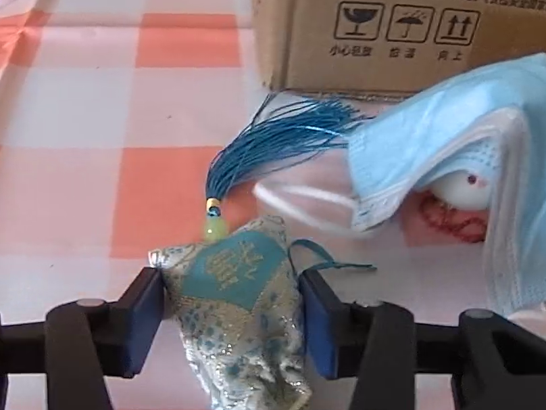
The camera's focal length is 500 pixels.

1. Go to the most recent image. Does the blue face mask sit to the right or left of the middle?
right
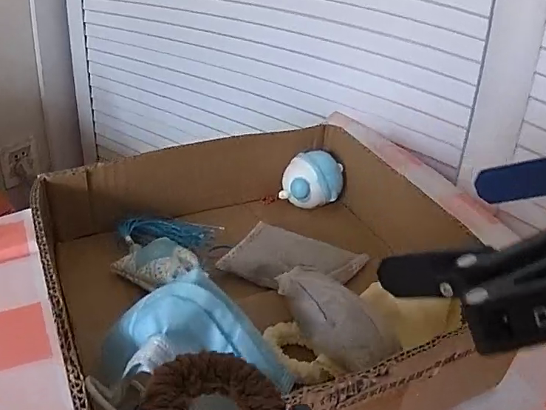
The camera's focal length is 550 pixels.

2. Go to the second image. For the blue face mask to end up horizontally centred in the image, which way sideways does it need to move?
right
